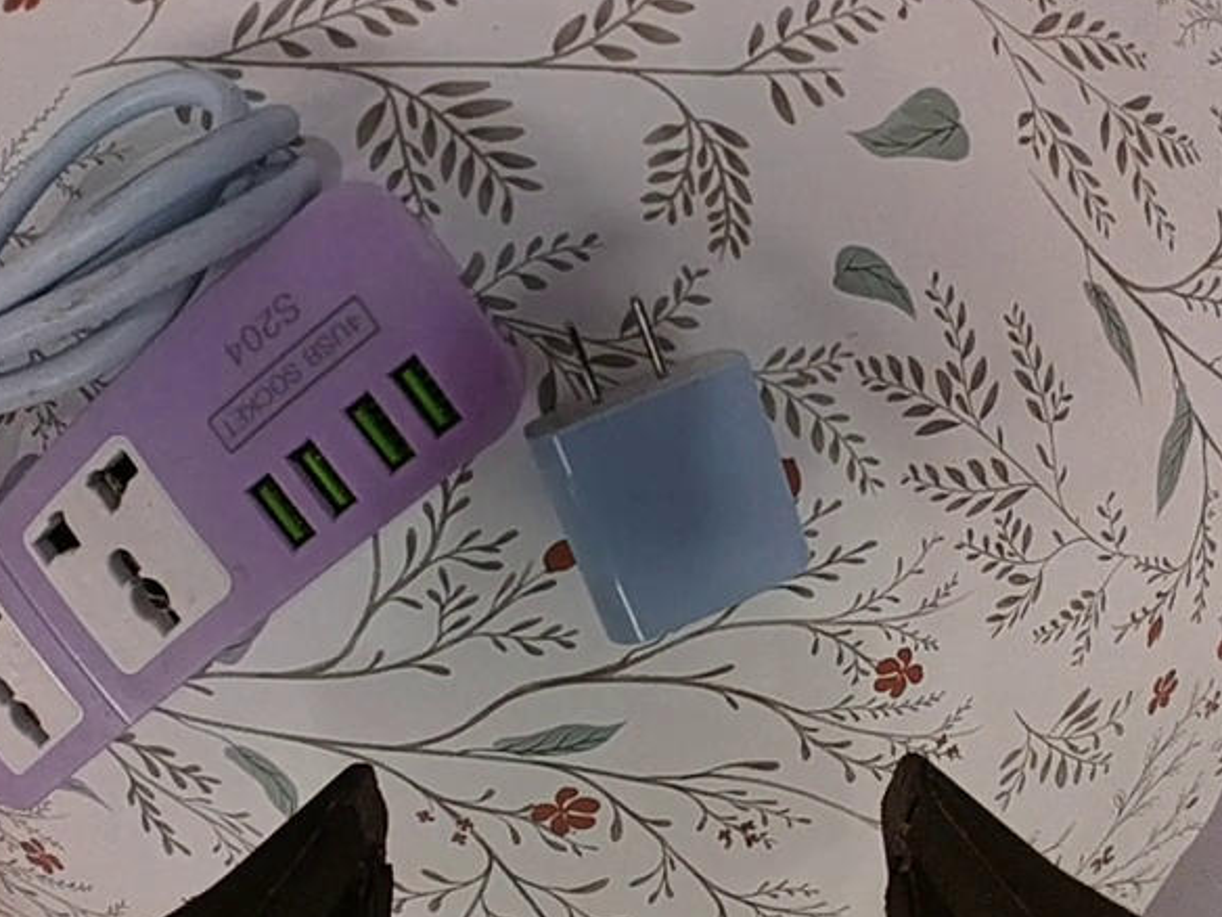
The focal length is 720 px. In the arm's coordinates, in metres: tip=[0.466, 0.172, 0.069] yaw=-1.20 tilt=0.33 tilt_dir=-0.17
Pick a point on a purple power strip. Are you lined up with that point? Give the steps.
Purple power strip: at (227, 503)
Going straight down, the gripper lands at: (584, 638)
Offset right in the picture: about -0.062 m
Offset up in the picture: about 0.041 m
Picture right, in the arm's axes = (cos(yaw), sin(yaw)) = (cos(-1.20), sin(-1.20)) = (0.362, -0.932)
Picture up, in the arm's axes = (-sin(yaw), cos(yaw)) = (0.932, 0.362)
Move = offset right * picture right + offset up * picture up = -0.062 * (0.362, -0.932) + 0.041 * (0.932, 0.362) = (0.016, 0.073) m
Goal = tip + move = (0.466, 0.172) + (0.016, 0.073) = (0.482, 0.245) m
Length of the move = sqrt(0.016^2 + 0.073^2) = 0.075 m
Lined up (within 0.02 m)? 0.075 >= 0.02, so no
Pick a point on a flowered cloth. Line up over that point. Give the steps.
Flowered cloth: at (1043, 356)
Going straight down, the gripper lands at: (584, 638)
Offset right in the picture: about 0.119 m
Offset up in the picture: about 0.060 m
Picture right, in the arm's axes = (cos(yaw), sin(yaw)) = (cos(-1.20), sin(-1.20)) = (0.362, -0.932)
Picture up, in the arm's axes = (-sin(yaw), cos(yaw)) = (0.932, 0.362)
Move = offset right * picture right + offset up * picture up = 0.119 * (0.362, -0.932) + 0.060 * (0.932, 0.362) = (0.099, -0.089) m
Goal = tip + move = (0.466, 0.172) + (0.099, -0.089) = (0.565, 0.083) m
Length of the move = sqrt(0.099^2 + (-0.089)^2) = 0.133 m
Lined up before the move (within 0.02 m)? 0.133 >= 0.02, so no
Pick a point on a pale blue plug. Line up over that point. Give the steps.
Pale blue plug: at (666, 493)
Going straight down, the gripper lands at: (584, 638)
Offset right in the picture: about 0.012 m
Offset up in the picture: about 0.038 m
Picture right, in the arm's axes = (cos(yaw), sin(yaw)) = (cos(-1.20), sin(-1.20)) = (0.362, -0.932)
Picture up, in the arm's axes = (-sin(yaw), cos(yaw)) = (0.932, 0.362)
Move = offset right * picture right + offset up * picture up = 0.012 * (0.362, -0.932) + 0.038 * (0.932, 0.362) = (0.040, 0.003) m
Goal = tip + move = (0.466, 0.172) + (0.040, 0.003) = (0.506, 0.175) m
Length of the move = sqrt(0.040^2 + 0.003^2) = 0.040 m
Lined up before the move (within 0.02 m)? 0.040 >= 0.02, so no
